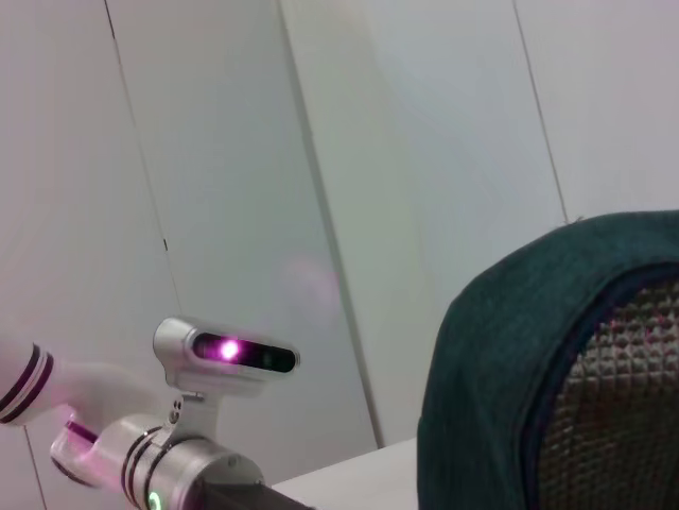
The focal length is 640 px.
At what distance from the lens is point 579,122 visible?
2.086 feet

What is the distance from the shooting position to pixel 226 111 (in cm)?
141.0

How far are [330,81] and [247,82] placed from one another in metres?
0.27

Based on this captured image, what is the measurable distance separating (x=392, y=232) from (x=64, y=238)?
2.344 feet

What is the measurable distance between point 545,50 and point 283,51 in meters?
0.88

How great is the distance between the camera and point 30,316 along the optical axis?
4.441ft

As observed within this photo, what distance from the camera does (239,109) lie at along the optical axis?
1.41m

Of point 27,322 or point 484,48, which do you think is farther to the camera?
point 27,322

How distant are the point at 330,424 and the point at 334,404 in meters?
0.05

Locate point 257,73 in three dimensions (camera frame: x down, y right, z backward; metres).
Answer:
(-0.404, -0.197, -1.420)

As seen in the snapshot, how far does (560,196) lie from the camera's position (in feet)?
2.25

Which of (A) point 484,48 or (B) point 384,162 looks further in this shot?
(B) point 384,162

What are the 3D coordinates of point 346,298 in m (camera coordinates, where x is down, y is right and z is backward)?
(0.092, -0.001, -1.433)

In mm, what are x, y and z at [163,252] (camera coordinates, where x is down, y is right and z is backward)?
(-10, -394, -1390)

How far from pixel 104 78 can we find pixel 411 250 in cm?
78.4

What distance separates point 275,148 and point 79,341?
0.59 metres

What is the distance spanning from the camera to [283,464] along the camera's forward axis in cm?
142.9

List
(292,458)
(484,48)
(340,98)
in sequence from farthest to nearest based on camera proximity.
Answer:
(292,458) > (340,98) > (484,48)

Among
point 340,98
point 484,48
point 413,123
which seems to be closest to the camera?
point 484,48

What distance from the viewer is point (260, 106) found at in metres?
1.42

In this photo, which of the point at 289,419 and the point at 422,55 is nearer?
the point at 422,55

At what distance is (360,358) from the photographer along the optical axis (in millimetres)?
1437

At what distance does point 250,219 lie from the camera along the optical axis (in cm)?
141.5
